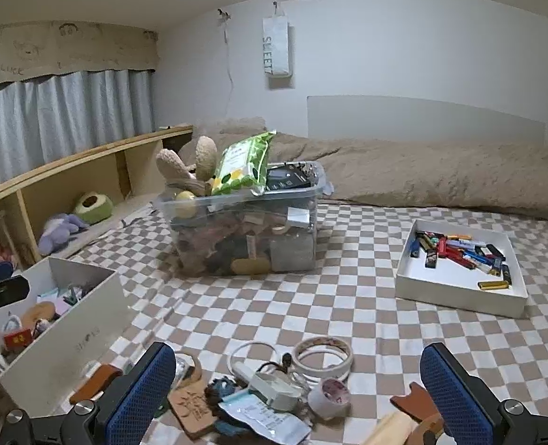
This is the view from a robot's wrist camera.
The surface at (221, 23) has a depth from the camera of 1228 mm.
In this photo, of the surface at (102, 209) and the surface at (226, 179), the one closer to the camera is the surface at (226, 179).
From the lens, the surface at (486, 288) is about 469 mm away.
